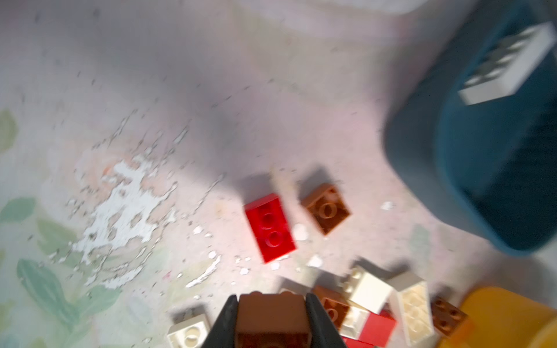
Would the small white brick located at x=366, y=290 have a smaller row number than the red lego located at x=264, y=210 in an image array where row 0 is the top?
no
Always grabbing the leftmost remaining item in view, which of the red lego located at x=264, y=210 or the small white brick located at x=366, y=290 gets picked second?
the small white brick
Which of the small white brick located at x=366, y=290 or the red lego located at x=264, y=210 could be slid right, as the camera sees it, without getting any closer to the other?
the small white brick
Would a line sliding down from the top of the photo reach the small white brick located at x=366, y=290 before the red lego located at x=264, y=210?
no
